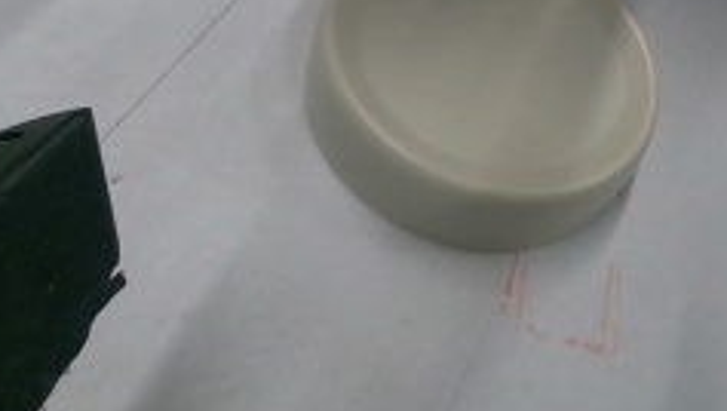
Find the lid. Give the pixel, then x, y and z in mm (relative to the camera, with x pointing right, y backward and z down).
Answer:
[483,81], at (27, -147, -28)

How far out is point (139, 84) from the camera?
6.15 inches

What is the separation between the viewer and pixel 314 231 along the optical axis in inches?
5.75

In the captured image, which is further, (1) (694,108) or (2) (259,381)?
(1) (694,108)

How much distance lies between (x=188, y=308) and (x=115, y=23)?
2.94 inches

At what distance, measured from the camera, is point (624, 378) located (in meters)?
0.140

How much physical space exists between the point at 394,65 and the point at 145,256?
65 mm

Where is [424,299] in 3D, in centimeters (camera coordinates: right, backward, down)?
(1.3, -14.2, 2.0)

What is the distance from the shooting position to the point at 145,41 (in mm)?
162

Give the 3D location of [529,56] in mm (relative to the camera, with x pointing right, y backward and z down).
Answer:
(39, -153, -35)

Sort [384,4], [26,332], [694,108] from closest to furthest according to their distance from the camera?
[26,332] → [384,4] → [694,108]

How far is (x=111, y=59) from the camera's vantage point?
158 millimetres

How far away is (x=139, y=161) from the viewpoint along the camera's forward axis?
147mm

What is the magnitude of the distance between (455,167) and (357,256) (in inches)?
1.15

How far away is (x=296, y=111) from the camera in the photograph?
15.9 centimetres

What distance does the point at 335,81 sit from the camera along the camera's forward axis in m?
0.141

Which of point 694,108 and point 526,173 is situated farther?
point 694,108
